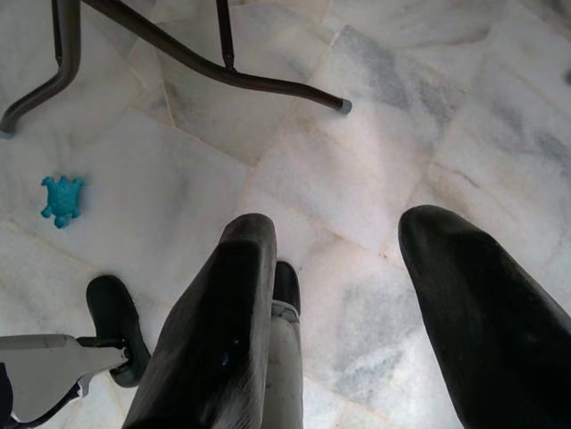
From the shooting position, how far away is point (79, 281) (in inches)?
24.99

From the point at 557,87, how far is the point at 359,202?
1.514 feet

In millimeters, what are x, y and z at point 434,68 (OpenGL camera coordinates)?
(290, 278, -698)

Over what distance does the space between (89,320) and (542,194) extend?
87.0cm

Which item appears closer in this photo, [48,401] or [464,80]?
[48,401]

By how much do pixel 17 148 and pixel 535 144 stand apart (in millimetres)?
978

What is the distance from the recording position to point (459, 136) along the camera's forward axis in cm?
68.7

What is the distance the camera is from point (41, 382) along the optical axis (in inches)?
15.60

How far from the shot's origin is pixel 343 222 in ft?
2.17

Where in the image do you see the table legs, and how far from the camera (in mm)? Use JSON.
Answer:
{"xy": [223, 72], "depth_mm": 516}

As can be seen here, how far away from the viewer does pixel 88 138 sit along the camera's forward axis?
660 mm

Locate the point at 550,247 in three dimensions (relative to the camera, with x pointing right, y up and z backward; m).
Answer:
(0.498, -0.068, -0.675)

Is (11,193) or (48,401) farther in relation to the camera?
(11,193)

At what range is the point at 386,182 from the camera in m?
0.67

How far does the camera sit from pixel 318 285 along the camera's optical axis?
64.5cm

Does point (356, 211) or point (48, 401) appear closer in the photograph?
point (48, 401)

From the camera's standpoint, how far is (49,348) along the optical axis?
1.458ft

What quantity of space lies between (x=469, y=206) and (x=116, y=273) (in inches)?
26.03
